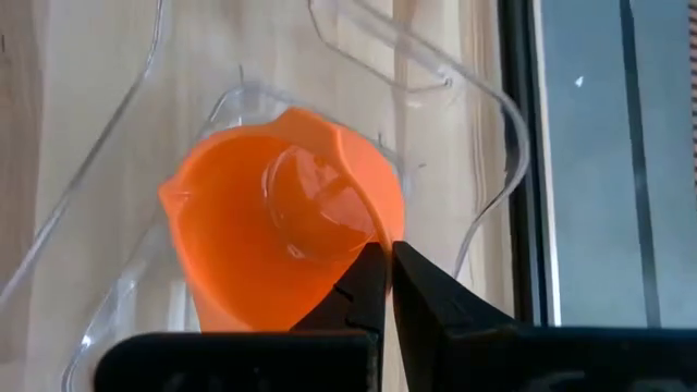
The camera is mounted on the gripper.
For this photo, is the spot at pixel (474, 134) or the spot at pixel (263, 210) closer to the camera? The spot at pixel (263, 210).
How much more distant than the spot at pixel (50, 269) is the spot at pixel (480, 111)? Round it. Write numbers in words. Eight centimetres.
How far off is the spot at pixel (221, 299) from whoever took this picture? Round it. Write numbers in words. Twelve centimetres.
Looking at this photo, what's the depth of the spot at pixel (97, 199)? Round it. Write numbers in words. Twenty-one centimetres.
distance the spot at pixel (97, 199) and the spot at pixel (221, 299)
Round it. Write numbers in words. Fourteen centimetres.
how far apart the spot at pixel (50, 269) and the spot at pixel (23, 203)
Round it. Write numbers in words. Four centimetres.
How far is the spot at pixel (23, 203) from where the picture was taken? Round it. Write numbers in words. Twenty centimetres.
